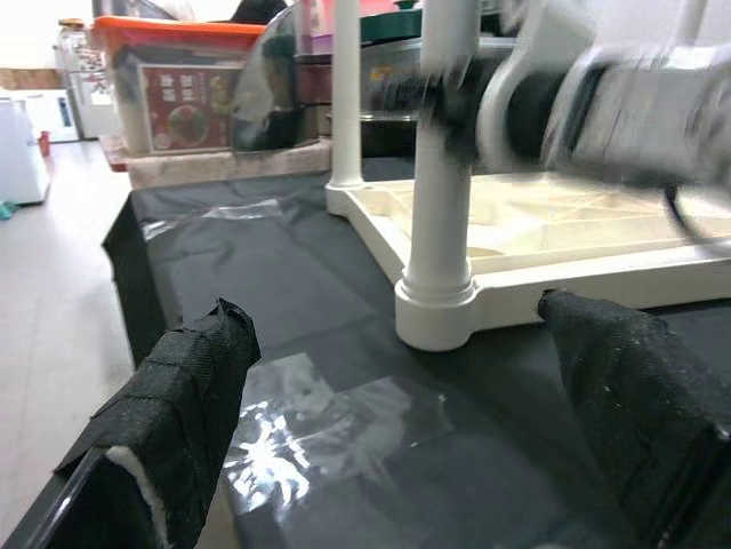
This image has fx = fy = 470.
### Distance of the spot at (496, 530) from the lens? Measure in mm. Format: JSON
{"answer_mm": 194}

### From this vantage point, how far off is the spot at (411, 448)? Measure in mm. Format: JSON
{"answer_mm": 237}

### What distance is the spot at (605, 283) from the camera at? Measure in mm. Format: JSON
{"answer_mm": 311}

### Which has the larger depth value, the spot at (478, 414) or the spot at (618, 63)? Format: JSON
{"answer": "spot at (478, 414)"}

### How far is the spot at (705, 397) from me, looking through this camera? Measure in mm. Format: JSON
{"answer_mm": 62}

